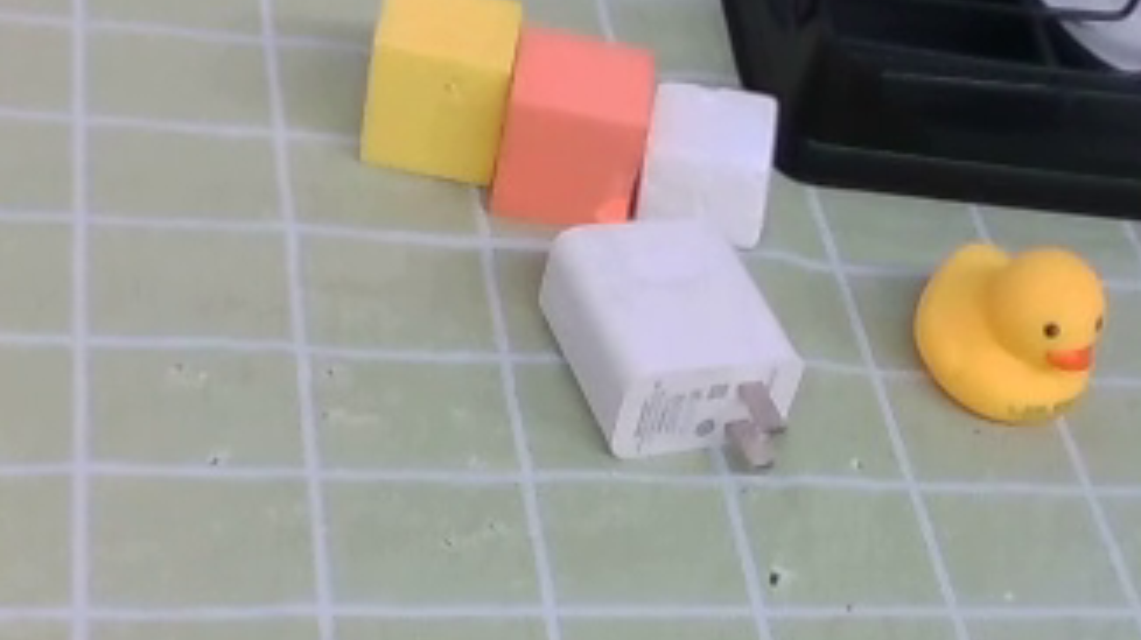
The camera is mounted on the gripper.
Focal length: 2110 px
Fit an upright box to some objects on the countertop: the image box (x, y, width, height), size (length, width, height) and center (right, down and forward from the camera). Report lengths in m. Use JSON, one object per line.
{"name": "white power adapter", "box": [539, 220, 266, 249], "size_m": [0.058, 0.047, 0.027], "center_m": [0.023, 0.008, 0.504]}

